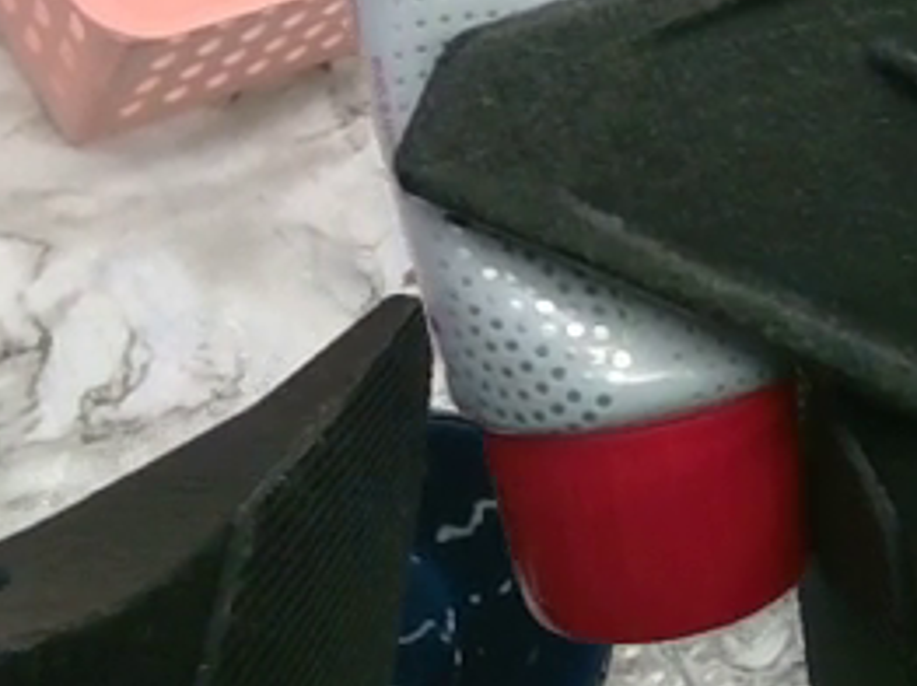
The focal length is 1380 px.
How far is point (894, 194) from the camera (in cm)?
10.3
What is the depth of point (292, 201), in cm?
44.9
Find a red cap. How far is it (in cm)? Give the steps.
Pixel: (600, 495)
Edge pixels: (510, 547), (800, 500)
Apparent size = √((800 - 510)² + (547 - 500)²) = 294 px
Real size ≈ 2.5 cm
Depth = focal length · real size / apparent size = 1380 · 2.5 / 294 = 11.7 cm
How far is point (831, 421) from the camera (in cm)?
11.2
